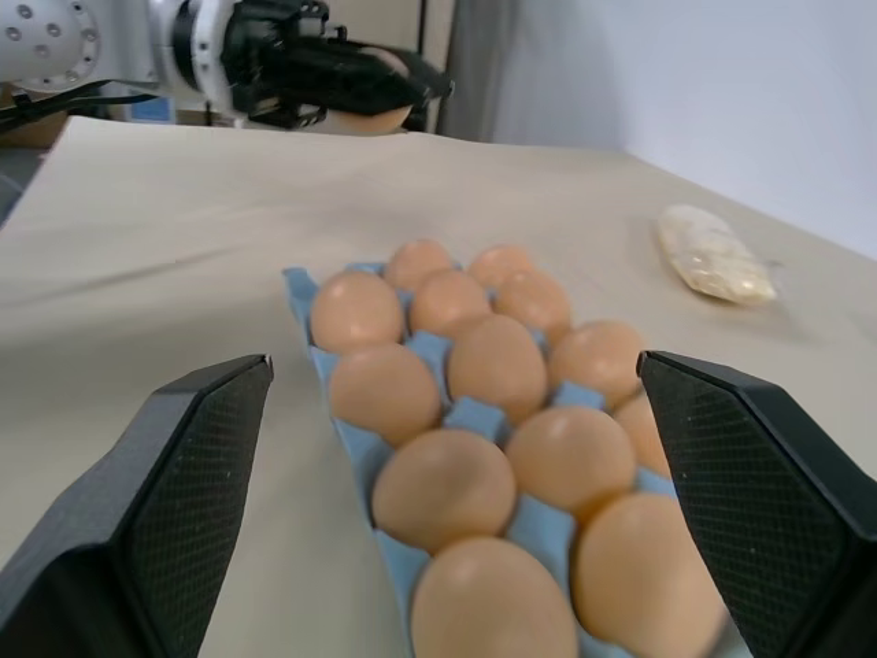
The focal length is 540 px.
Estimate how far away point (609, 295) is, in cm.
40.7
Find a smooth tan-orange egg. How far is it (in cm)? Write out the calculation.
Pixel: (385, 394)
Edge pixels: (338, 365), (439, 416)
Apparent size = sqrt((439 - 338)^2 + (416 - 365)^2) = 113 px
Physical size: about 4.3 cm
Distance from the camera = focal length * physical size / apparent size = 540 * 4.3 / 113 = 20.5 cm
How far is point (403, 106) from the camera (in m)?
0.277
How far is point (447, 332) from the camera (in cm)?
24.7
